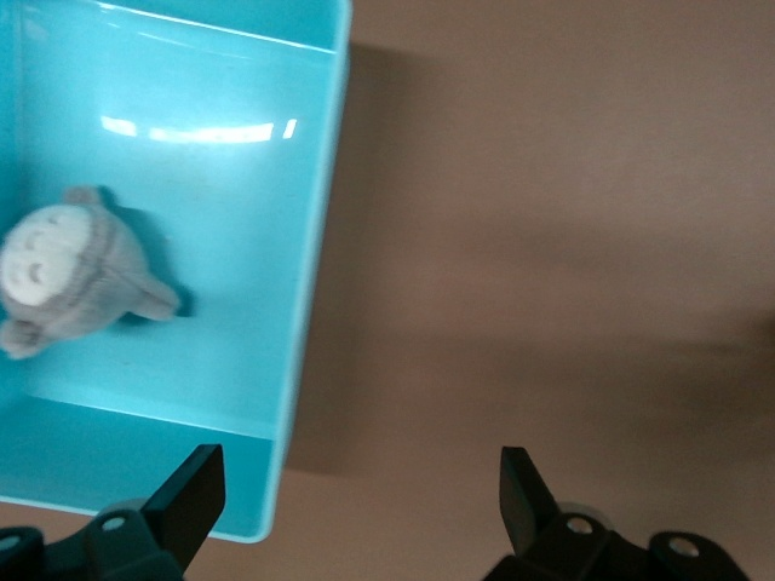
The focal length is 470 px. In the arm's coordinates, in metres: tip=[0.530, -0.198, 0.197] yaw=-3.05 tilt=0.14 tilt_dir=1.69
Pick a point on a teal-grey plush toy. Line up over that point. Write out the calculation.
Teal-grey plush toy: at (74, 265)
Going straight down, the gripper lands at: (376, 319)
Offset right in the picture ≈ -0.180 m
Offset up in the picture ≈ 0.056 m
Picture right, in the arm's axes = (cos(yaw), sin(yaw)) = (cos(-3.05), sin(-3.05)) = (-0.996, -0.091)
Picture up, in the arm's axes = (-sin(yaw), cos(yaw)) = (0.091, -0.996)
Move = offset right × picture right + offset up × picture up = -0.180 × (-0.996, -0.091) + 0.056 × (0.091, -0.996) = (0.184, -0.039) m
Target = tip + move = (0.530, -0.198) + (0.184, -0.039) = (0.714, -0.237) m
Length of the move = √(0.184² + (-0.039)²) = 0.188 m
Lined up before moving (within 0.02 m)? 0.188 ≥ 0.02, so no
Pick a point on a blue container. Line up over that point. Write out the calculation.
Blue container: at (197, 108)
Going straight down, the gripper lands at: (376, 319)
Offset right in the picture ≈ -0.118 m
Offset up in the picture ≈ 0.154 m
Picture right, in the arm's axes = (cos(yaw), sin(yaw)) = (cos(-3.05), sin(-3.05)) = (-0.996, -0.091)
Picture up, in the arm's axes = (-sin(yaw), cos(yaw)) = (0.091, -0.996)
Move = offset right × picture right + offset up × picture up = -0.118 × (-0.996, -0.091) + 0.154 × (0.091, -0.996) = (0.132, -0.143) m
Target = tip + move = (0.530, -0.198) + (0.132, -0.143) = (0.662, -0.341) m
Length of the move = √(0.132² + (-0.143)²) = 0.195 m
Lined up before moving (within 0.02 m)? 0.195 ≥ 0.02, so no
